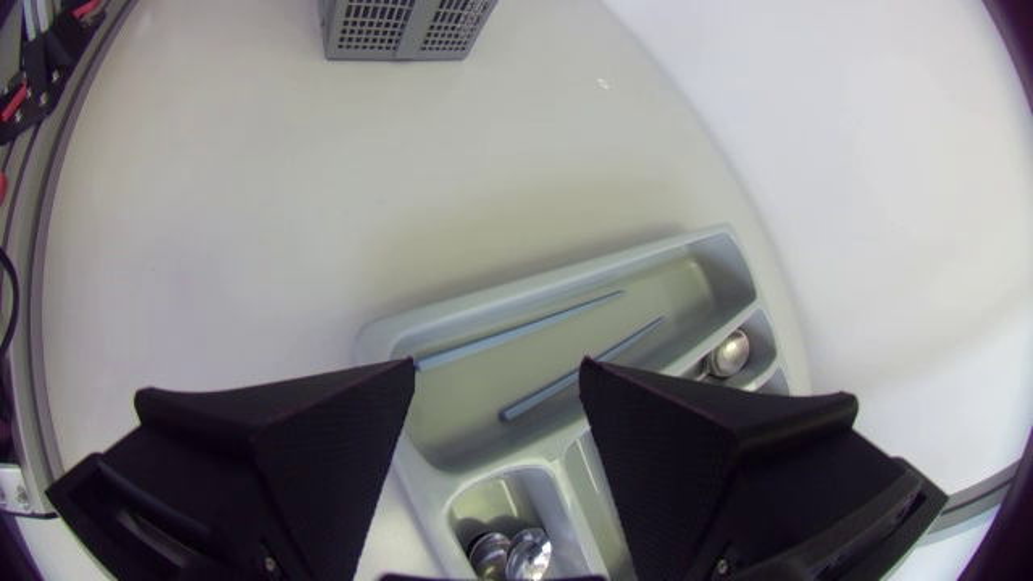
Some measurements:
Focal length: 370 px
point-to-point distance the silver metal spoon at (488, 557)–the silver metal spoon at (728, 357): 0.28 meters
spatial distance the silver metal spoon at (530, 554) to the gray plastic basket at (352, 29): 0.39 meters
